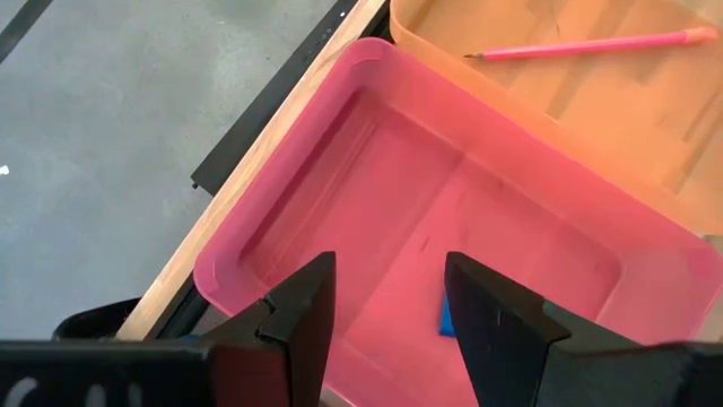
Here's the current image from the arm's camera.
Operator: Compared with the pink bin located at (402, 179), is the pink pencil located at (694, 35) further right or left in the photo?
Robot: Right
Operator: When the pink pencil located at (694, 35) is moved to the pink bin located at (402, 179), is the motion up or down in the image?
Robot: Down
Operator: do the fingertips overshoot the pink bin located at (402, 179) when the gripper goes 7 centimetres forward?
Robot: No
